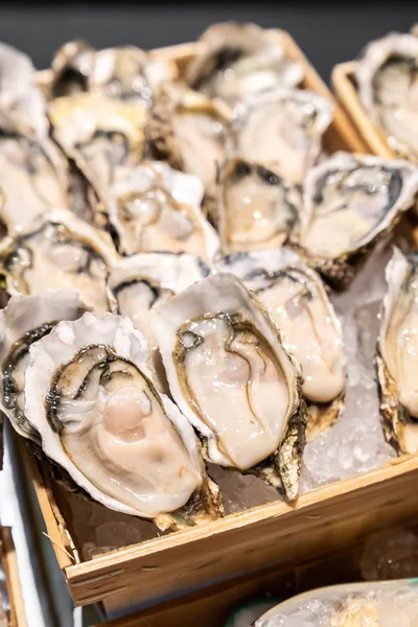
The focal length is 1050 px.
range the oyster at (234, 378) to pixel (358, 255) ... 11.2 cm.
direct distance pixel (210, 69)–pixel (39, 186) ... 16.6 cm.
the oyster at (234, 378) depth from viewpoint ... 49.8 cm.
viewer distance to pixel (46, 397) ... 47.3 cm.
viewer distance to pixel (358, 255) ... 56.1 cm.
